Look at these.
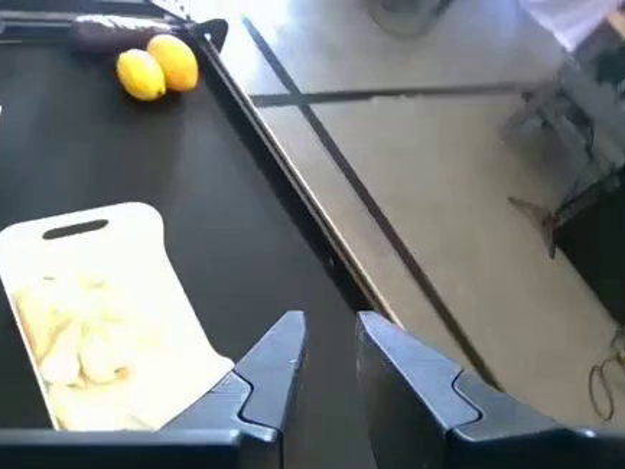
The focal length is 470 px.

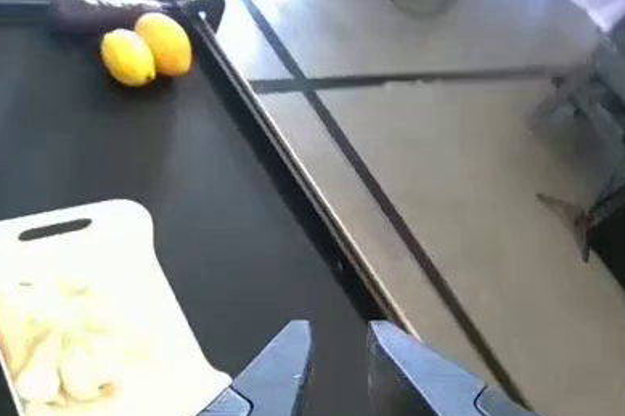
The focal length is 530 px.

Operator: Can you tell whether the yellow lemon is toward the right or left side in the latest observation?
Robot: left
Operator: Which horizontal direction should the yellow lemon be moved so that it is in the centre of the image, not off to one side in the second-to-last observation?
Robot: right
